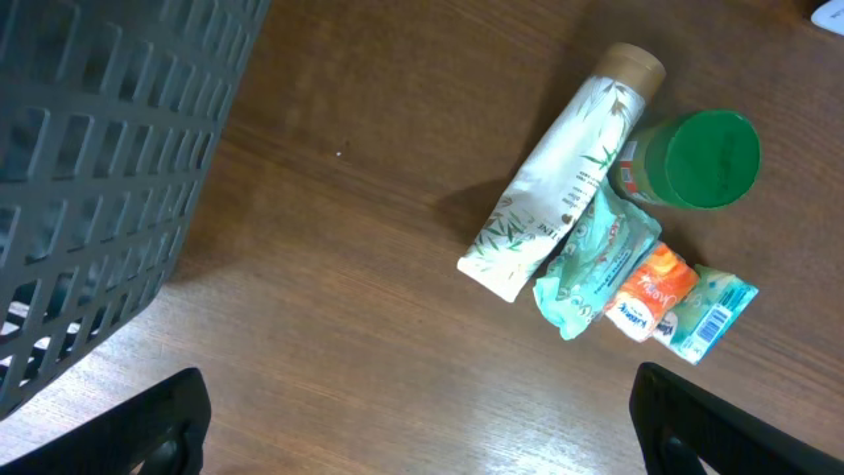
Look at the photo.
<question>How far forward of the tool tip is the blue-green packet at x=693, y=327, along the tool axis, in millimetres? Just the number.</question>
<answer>199</answer>
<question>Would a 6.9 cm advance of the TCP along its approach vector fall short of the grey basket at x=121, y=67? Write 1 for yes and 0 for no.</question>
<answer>1</answer>
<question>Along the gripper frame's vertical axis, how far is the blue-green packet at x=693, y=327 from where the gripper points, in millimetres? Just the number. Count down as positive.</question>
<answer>138</answer>
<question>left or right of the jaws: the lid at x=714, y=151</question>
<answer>right</answer>
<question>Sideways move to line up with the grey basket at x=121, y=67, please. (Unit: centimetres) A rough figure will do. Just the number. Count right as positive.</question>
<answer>-12</answer>
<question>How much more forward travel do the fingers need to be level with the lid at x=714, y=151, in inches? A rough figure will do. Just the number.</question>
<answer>8</answer>
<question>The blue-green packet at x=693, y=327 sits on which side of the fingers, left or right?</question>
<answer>right</answer>
